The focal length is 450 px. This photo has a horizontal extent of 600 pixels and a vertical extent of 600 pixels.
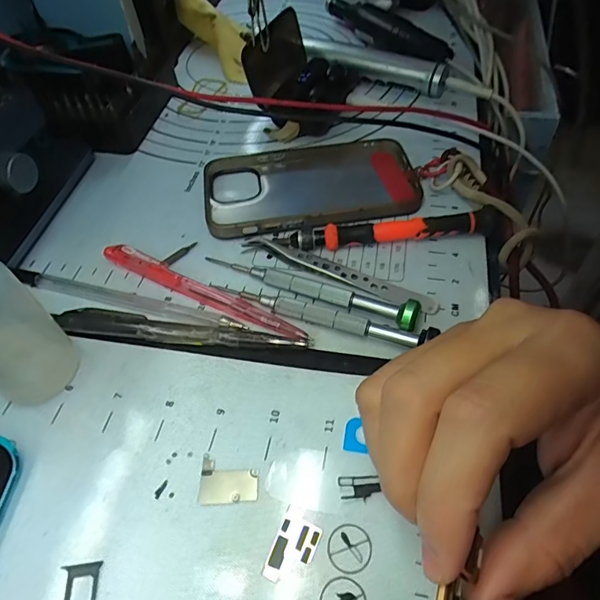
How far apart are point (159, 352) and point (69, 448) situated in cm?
5.7

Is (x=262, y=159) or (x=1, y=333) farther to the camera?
(x=262, y=159)

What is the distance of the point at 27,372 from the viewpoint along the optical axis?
8.00 inches

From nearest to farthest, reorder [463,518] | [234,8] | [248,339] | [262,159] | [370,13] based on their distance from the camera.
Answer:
1. [463,518]
2. [248,339]
3. [262,159]
4. [370,13]
5. [234,8]

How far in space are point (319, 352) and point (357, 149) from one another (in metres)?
0.159

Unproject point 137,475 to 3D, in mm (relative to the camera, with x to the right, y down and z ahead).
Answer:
(-69, 75, 193)

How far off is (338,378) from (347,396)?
0.034 ft

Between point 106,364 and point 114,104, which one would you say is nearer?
point 106,364

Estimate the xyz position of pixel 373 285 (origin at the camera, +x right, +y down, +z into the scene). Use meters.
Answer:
(0.040, -0.008, 0.243)

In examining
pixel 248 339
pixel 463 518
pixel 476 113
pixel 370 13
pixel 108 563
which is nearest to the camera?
pixel 463 518

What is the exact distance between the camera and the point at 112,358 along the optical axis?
0.751 feet

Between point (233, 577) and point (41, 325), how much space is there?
0.135 metres

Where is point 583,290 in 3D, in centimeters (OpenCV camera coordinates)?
(52.6, -1.7, 81.8)

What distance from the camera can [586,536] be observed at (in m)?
0.132

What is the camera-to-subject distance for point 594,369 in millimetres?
126

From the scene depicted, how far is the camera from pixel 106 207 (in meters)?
0.298

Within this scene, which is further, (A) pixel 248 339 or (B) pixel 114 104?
(B) pixel 114 104

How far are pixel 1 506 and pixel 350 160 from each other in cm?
26.8

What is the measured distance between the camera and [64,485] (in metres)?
0.193

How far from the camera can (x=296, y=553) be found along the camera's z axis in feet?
0.565

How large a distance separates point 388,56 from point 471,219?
0.174 metres

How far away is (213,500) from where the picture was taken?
18.5 cm

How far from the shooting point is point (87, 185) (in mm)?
310
